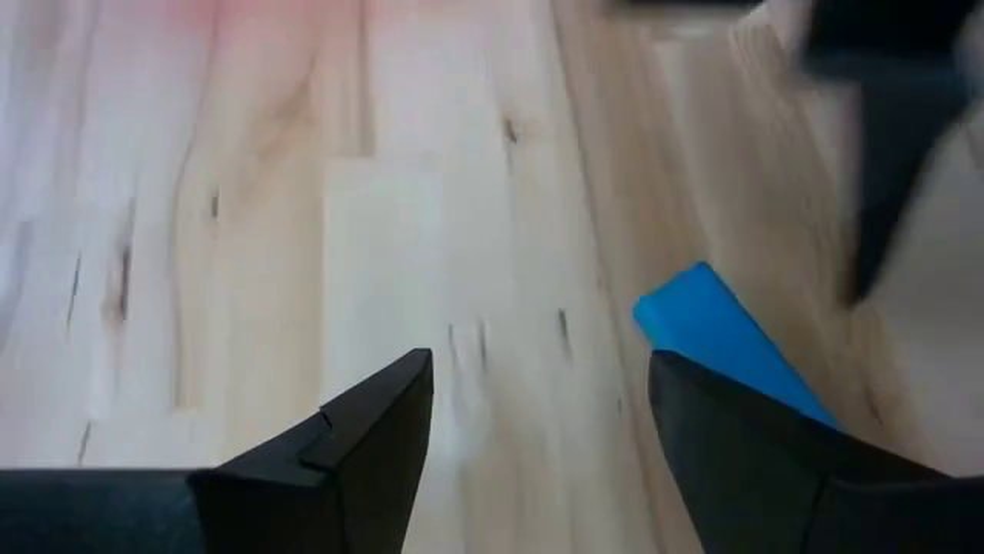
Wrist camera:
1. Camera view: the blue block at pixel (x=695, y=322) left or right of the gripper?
Right.
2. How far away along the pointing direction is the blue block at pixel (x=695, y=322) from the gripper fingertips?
Roughly 0.031 m.
